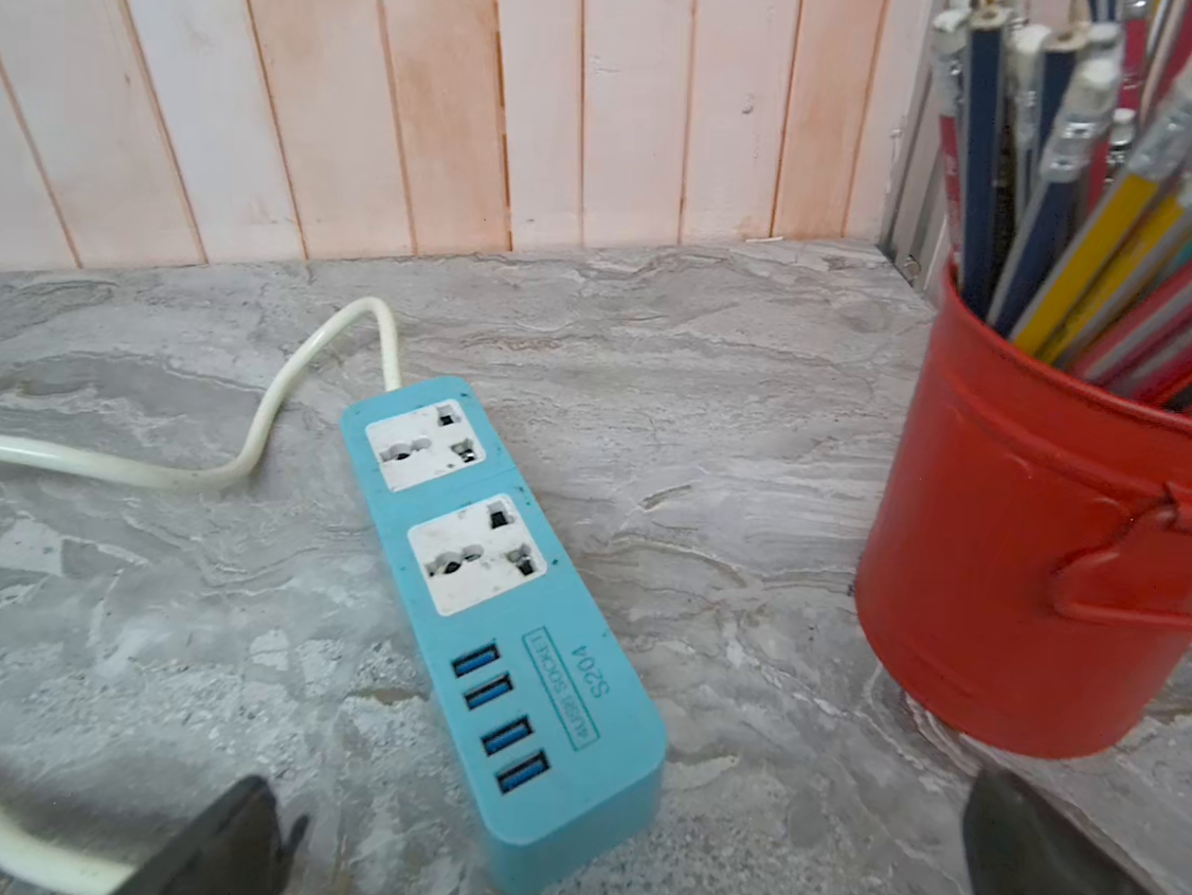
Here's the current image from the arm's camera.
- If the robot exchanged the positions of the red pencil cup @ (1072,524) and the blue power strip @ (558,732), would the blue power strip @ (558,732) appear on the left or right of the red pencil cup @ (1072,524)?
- right
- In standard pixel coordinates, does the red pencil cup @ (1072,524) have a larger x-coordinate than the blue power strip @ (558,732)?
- yes
